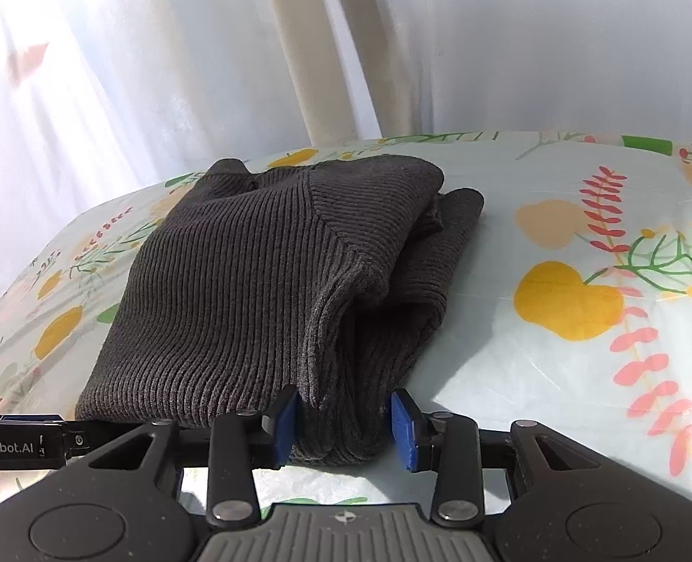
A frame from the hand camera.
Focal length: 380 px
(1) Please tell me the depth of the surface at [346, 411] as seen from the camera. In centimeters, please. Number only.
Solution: 14.3
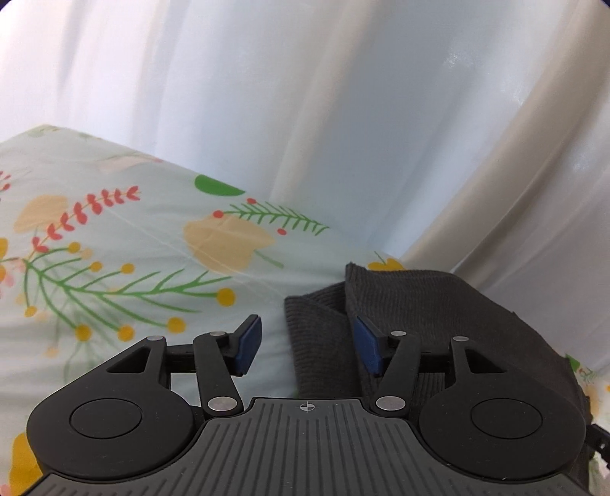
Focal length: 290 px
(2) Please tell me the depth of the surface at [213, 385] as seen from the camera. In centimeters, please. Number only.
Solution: 6.7
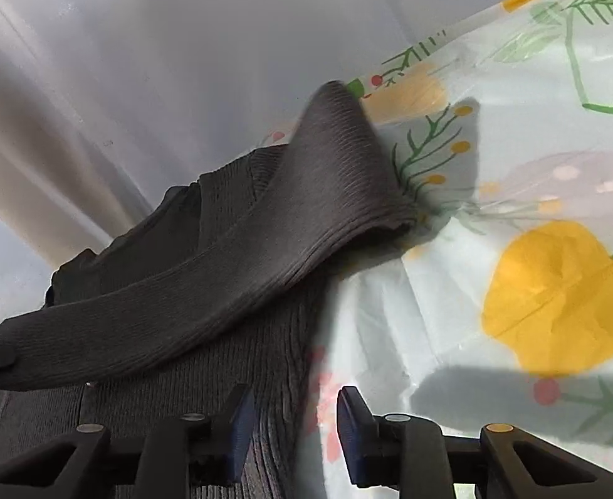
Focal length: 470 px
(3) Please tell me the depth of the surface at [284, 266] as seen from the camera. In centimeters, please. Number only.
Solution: 24.9
